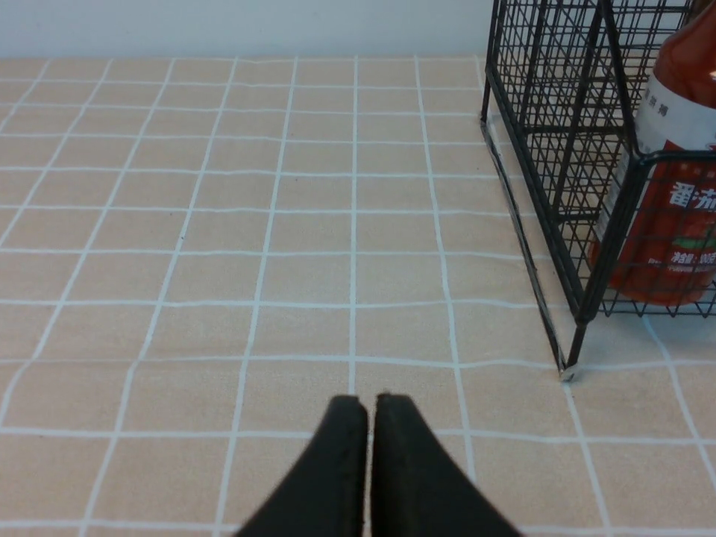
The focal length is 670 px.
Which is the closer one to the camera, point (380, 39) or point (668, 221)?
point (668, 221)

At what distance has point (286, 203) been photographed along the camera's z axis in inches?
15.74

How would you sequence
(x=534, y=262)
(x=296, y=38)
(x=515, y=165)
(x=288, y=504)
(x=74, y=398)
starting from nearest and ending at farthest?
(x=288, y=504), (x=74, y=398), (x=534, y=262), (x=515, y=165), (x=296, y=38)

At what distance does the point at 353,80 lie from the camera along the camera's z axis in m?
0.524

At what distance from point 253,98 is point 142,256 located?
18.5cm

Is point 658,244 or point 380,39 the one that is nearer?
point 658,244

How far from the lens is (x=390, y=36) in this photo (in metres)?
0.560

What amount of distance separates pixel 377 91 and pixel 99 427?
0.329 m

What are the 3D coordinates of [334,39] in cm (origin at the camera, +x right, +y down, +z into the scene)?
(-1.9, -18.8, 55.9)

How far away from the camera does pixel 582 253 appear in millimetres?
351

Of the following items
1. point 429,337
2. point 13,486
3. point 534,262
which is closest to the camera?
point 13,486

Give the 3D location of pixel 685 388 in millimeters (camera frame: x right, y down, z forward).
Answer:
(146, 53, 301)

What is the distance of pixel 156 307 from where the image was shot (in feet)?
1.090

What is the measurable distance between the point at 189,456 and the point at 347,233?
0.158 m

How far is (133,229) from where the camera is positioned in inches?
14.92

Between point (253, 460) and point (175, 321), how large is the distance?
0.090m

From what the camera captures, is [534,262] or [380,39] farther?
[380,39]

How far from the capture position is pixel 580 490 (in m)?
0.262

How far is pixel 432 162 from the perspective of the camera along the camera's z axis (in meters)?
0.438

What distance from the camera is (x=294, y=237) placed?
37.7cm

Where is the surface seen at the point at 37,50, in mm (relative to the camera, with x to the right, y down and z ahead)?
(-258, -176, 548)

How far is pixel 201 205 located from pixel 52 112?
0.163 m

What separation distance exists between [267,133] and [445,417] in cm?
25.5
